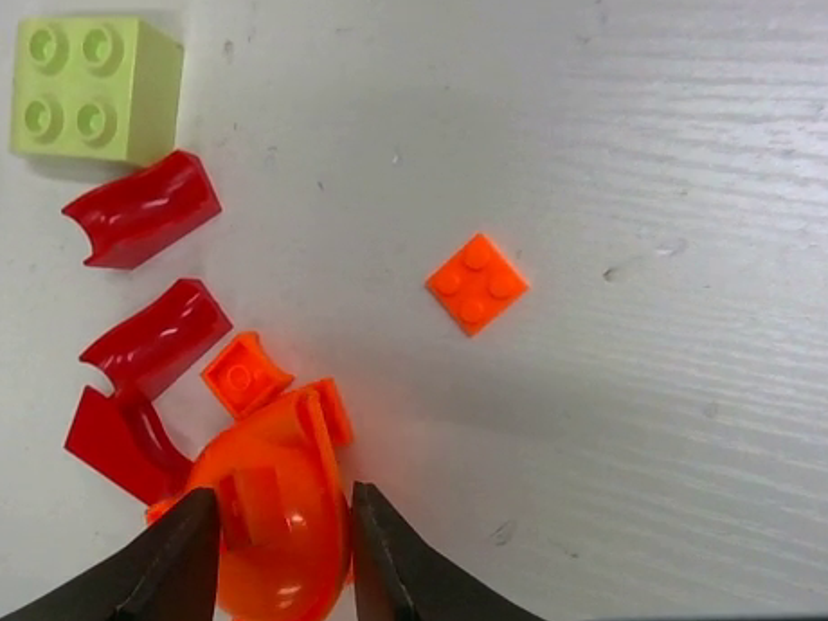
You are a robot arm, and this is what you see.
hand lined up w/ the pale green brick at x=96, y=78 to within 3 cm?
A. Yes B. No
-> B
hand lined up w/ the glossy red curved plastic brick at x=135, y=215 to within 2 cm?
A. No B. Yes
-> A
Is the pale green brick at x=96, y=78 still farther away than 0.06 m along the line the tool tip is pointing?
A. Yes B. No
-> A
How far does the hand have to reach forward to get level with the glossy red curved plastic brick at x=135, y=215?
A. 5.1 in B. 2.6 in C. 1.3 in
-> B
